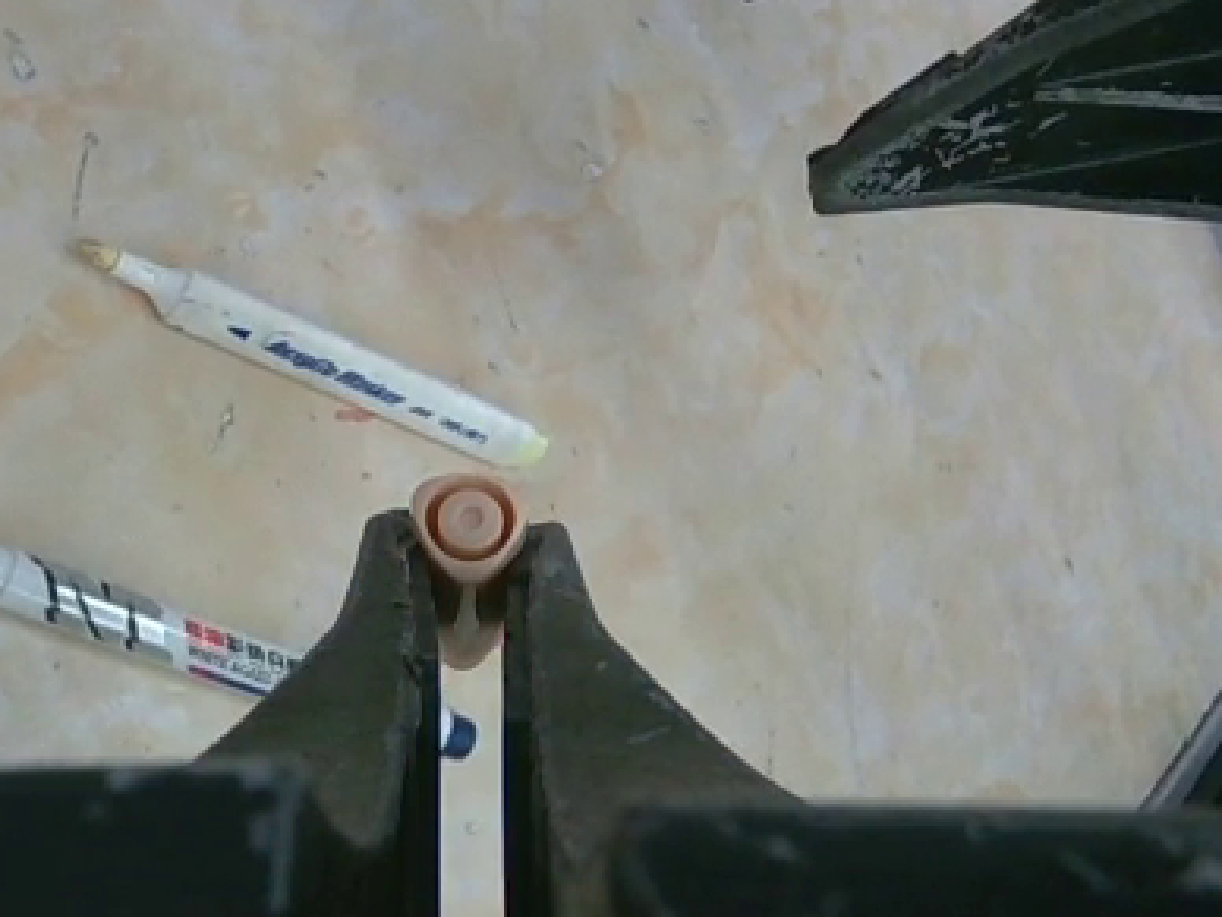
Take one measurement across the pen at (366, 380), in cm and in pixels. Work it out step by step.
True span ≈ 11.3 cm
Endpoints: (75, 250), (541, 459)
Span in pixels = √((541 − 75)² + (459 − 250)²) = 511 px
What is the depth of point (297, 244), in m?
0.268
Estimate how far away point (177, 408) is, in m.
0.240
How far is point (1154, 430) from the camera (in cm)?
52.3
